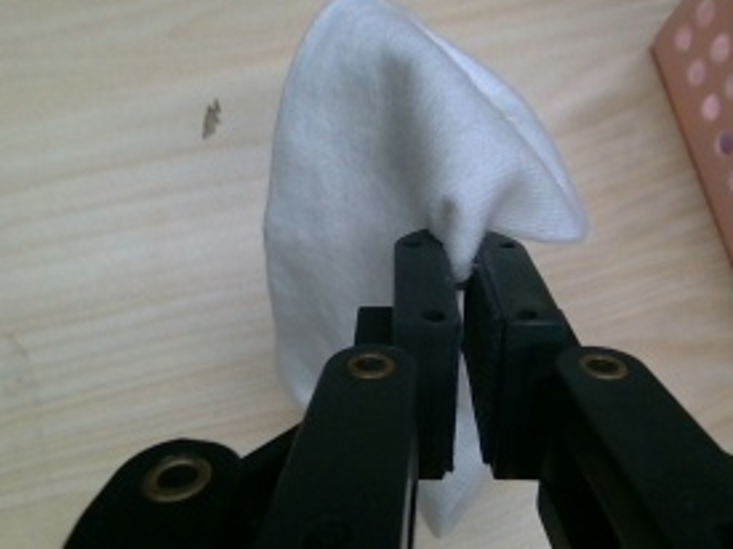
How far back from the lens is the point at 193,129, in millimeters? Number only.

225

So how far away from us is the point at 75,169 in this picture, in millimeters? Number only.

221

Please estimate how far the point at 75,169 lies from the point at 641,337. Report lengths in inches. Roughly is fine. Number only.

9

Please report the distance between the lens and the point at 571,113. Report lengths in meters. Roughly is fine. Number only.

0.23

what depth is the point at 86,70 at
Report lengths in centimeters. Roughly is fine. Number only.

23

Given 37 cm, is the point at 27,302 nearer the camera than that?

yes

